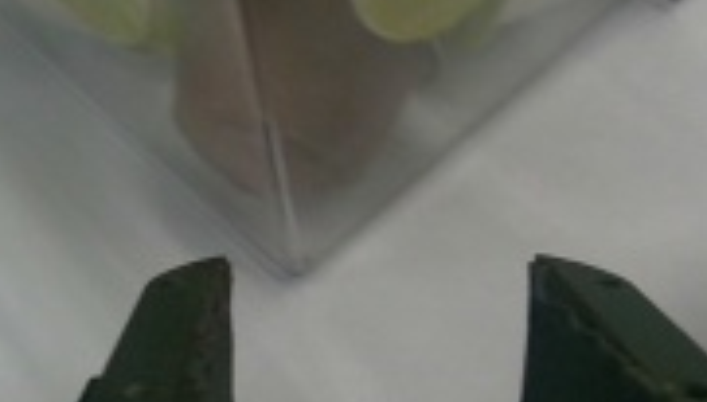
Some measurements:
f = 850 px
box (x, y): (263,103)
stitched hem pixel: no stitched hem in this image
